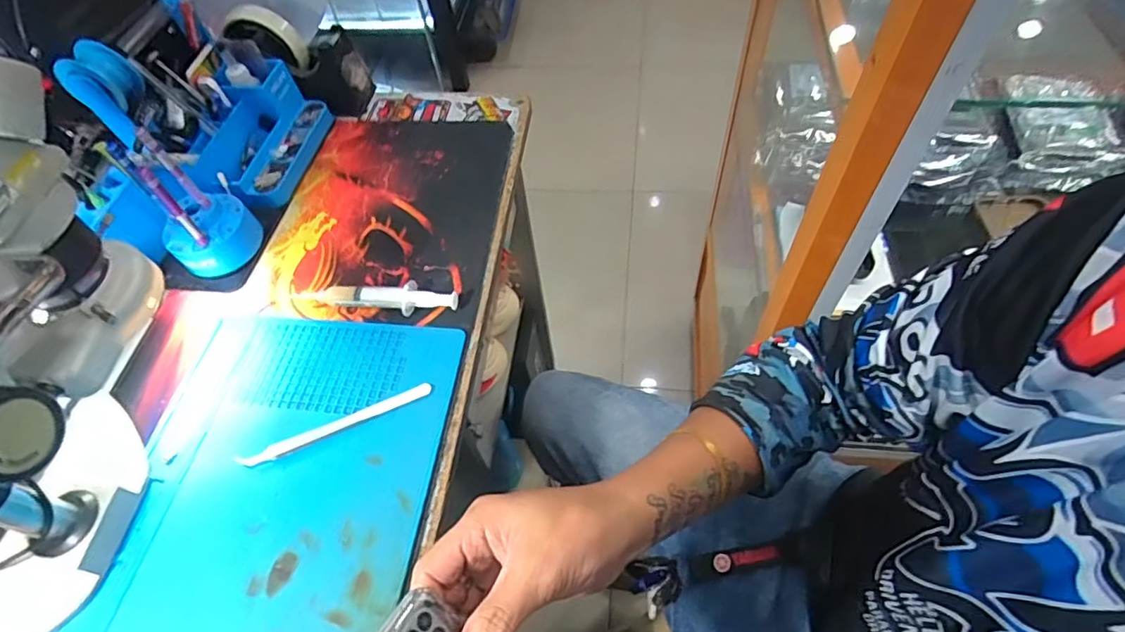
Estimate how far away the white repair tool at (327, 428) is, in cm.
43.8
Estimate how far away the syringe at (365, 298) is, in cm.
50.2
